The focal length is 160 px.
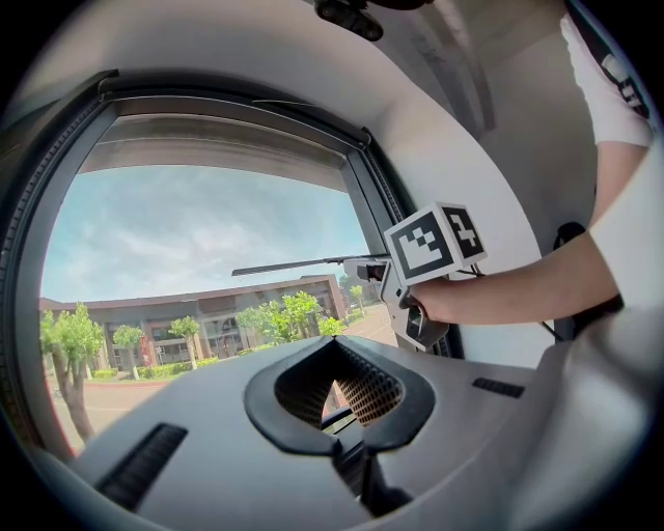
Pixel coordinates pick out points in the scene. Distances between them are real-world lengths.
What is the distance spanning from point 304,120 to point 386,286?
1.460ft

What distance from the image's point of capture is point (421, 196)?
1.302 feet

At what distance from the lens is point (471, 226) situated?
129 millimetres

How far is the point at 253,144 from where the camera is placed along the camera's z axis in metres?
0.378

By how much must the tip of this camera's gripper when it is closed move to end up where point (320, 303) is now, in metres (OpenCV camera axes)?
(-0.042, 0.059, 0.318)

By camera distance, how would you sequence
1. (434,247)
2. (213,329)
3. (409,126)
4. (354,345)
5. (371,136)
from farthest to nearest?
(371,136), (409,126), (213,329), (434,247), (354,345)

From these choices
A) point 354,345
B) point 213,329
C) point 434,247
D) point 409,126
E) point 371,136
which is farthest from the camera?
point 371,136

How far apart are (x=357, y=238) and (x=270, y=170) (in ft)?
1.200

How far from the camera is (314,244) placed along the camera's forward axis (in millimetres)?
464

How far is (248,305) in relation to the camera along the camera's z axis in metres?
0.337

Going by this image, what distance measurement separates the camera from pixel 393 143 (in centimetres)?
43.4

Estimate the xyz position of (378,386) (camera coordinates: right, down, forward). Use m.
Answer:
(0.023, 0.062, 0.065)

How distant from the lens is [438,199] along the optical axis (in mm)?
364

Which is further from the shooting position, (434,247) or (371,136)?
(371,136)

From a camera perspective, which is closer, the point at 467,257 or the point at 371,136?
the point at 467,257

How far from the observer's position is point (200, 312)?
27.6cm

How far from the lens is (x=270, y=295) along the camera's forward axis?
369mm

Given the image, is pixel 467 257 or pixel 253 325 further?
pixel 253 325

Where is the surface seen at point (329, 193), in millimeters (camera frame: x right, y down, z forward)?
(-11, -251, 534)

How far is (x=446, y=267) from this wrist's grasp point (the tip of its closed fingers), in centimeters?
10.2

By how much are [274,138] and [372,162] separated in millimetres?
325

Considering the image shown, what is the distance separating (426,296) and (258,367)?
0.557 feet

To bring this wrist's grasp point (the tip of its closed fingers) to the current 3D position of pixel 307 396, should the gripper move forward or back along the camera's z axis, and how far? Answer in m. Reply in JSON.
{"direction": "back", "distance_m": 0.037}

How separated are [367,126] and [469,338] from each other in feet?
2.593

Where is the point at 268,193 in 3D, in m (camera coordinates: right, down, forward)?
(-0.186, -0.203, 0.414)

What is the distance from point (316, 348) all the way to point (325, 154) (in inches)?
24.56

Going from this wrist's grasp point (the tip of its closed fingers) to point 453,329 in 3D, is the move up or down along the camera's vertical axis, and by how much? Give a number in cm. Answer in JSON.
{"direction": "down", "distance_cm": 12.4}
